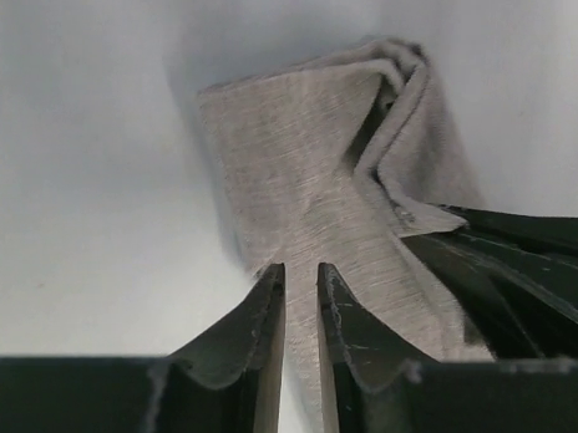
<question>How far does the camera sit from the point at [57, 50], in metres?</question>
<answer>About 0.149 metres.</answer>
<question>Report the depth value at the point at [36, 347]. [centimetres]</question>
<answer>About 18.0 centimetres.</answer>
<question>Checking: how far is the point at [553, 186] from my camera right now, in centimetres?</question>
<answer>About 23.9 centimetres.</answer>
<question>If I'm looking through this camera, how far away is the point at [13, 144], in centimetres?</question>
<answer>About 15.4 centimetres.</answer>
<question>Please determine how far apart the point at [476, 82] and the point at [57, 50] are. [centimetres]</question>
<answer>About 16.0 centimetres.</answer>
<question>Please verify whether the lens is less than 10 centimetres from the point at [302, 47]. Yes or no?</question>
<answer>No.</answer>
